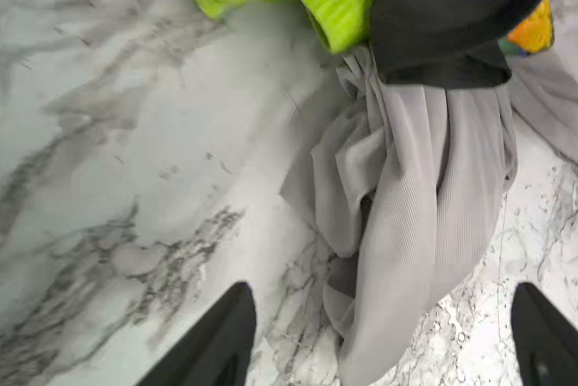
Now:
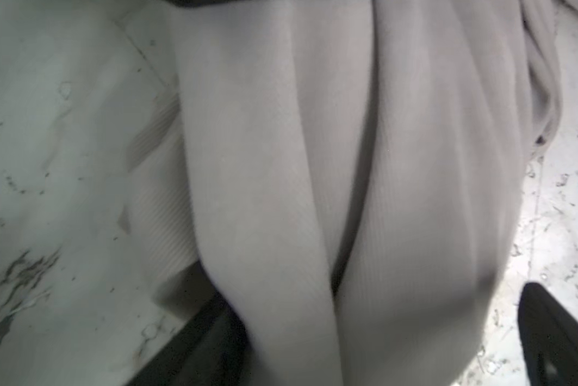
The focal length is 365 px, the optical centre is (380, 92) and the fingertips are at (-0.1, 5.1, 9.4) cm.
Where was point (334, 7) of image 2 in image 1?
[434, 92]
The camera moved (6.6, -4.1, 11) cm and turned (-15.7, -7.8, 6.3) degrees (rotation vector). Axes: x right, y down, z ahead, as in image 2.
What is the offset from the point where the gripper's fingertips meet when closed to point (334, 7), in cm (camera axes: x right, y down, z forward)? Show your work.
Same point in image 1: (434, 92)
Lens distortion: small
Corrected for the turn = (434, 92) rotated by (15.7, 7.8, -6.3) degrees = (484, -22)
Disparity in x = 484 - 334 = 150 px
Pixels from centre = 484 - 380 = 104 px
Depth = (focal length × move right - pixels from centre × move ahead) / disparity = (365 × 6.6 - 104 × 11) / 150 = (2409 - 1144) / 150 = 1265 / 150 = 8.4 cm
Right of the camera = (x - centre x) × depth / focal length = (334 - 380) × 8.4 / 365 = -1.1 cm
Down from the camera = (y - centre y) × depth / focal length = (7 - 92) × 8.4 / 365 = -2.0 cm
From the fingertips = (right, down, depth) - fingertips = (-1.1, -2.0, 8.4) - (-0.1, 5.1, 9.4) = (-1.0, -7.1, -1.0) cm
Would closing now pinch that exact spot? no
